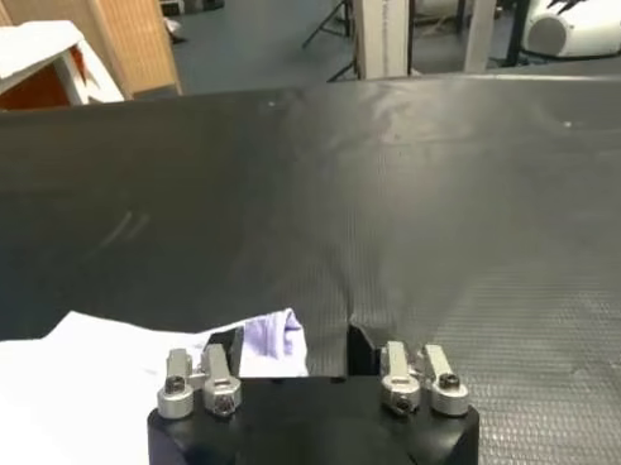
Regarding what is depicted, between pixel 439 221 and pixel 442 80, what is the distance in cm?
23.4

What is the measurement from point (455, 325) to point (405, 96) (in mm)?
288

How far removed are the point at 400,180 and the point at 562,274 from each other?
0.13 meters

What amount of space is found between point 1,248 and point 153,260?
0.481 feet

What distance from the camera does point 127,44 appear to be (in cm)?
234.1

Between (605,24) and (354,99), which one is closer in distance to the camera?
(354,99)

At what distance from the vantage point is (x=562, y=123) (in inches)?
14.72

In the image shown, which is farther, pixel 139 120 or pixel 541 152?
pixel 139 120

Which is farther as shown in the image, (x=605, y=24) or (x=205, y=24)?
(x=205, y=24)

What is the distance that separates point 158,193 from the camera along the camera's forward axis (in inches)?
14.18

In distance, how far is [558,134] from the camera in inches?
14.23

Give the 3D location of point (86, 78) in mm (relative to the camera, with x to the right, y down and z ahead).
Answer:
(-620, -425, 1107)

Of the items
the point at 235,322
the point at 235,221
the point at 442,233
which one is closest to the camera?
the point at 235,322

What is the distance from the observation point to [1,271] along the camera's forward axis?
30.4 cm

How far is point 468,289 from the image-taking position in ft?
0.82

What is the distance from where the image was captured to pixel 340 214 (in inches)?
12.33

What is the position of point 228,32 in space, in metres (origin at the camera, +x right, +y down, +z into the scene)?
(-0.737, -1.785, 3.679)

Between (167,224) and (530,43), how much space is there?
258.7 cm

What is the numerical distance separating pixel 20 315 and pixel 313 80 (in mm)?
2555

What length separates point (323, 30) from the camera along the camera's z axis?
130.92 inches

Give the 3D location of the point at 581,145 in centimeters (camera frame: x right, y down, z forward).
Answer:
(21.4, -6.8, 34.6)

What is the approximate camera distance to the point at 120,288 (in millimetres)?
277

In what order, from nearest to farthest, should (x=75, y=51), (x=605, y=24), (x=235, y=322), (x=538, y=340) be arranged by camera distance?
(x=538, y=340) < (x=235, y=322) < (x=75, y=51) < (x=605, y=24)
